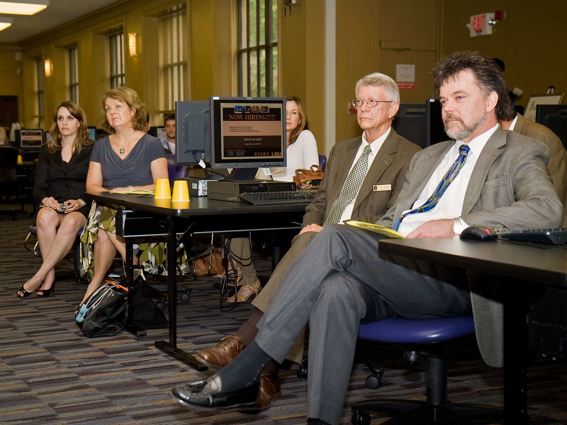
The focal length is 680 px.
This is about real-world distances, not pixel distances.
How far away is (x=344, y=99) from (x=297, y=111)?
3.13 metres

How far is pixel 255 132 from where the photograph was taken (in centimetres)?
349

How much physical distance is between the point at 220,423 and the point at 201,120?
1820 millimetres

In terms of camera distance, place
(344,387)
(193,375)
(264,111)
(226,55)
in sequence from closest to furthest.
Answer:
(344,387) → (193,375) → (264,111) → (226,55)

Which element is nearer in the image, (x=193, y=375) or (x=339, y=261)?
(x=339, y=261)

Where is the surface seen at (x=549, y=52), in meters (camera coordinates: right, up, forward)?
(2.59, 1.56, 6.60)

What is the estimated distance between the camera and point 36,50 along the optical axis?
53.4ft

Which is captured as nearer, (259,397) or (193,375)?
(259,397)

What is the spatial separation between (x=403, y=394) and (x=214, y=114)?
1.64 meters

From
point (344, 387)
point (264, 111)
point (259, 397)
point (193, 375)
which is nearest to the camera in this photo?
point (344, 387)

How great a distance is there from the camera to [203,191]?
3.47 m

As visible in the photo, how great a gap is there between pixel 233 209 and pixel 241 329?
52cm

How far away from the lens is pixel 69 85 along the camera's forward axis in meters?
15.3

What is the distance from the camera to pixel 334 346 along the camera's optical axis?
1.79 metres

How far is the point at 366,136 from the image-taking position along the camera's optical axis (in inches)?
117

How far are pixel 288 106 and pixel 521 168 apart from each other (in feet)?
9.19

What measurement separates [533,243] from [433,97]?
239cm

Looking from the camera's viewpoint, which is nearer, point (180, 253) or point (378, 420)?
point (378, 420)

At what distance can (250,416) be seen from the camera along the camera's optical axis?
2.36 m

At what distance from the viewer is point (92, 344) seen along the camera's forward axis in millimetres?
3326

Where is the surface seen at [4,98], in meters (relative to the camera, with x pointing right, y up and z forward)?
(-7.16, 2.91, 17.39)

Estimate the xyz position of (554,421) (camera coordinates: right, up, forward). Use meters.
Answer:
(0.91, -0.71, 2.29)

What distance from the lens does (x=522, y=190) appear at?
1964 millimetres
